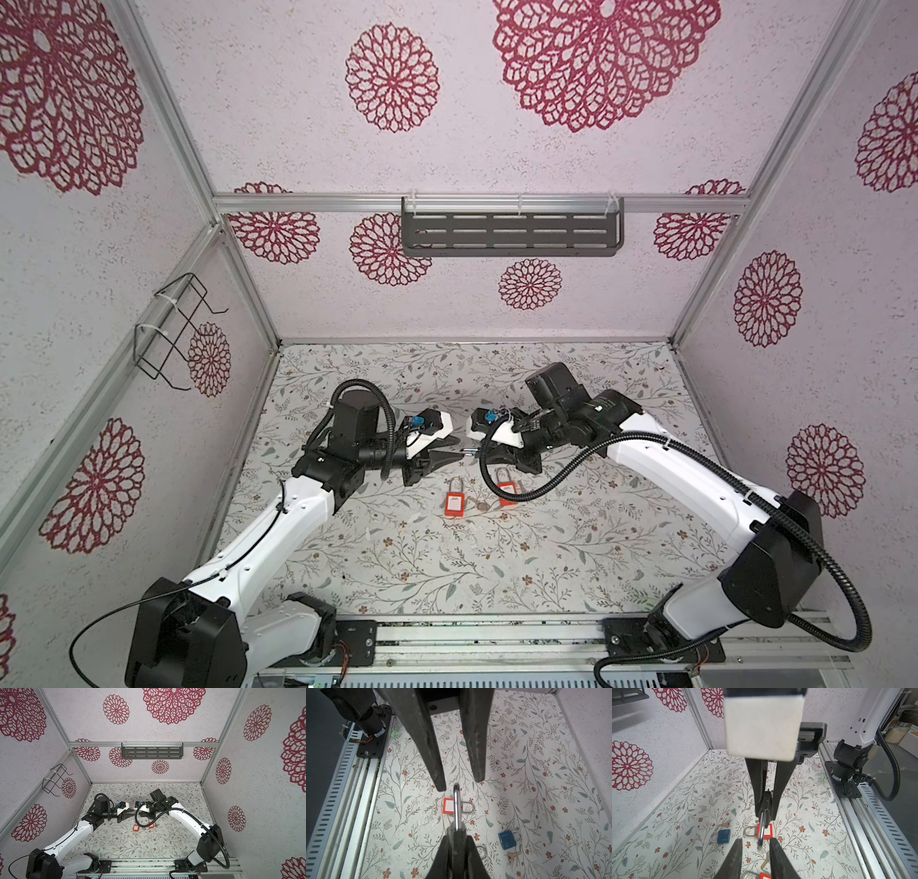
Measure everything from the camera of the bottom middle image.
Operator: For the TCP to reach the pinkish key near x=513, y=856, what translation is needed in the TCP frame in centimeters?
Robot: 14.8 to the right, 20.6 down, 10.4 forward
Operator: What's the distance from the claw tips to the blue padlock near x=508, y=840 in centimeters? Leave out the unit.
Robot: 25.0
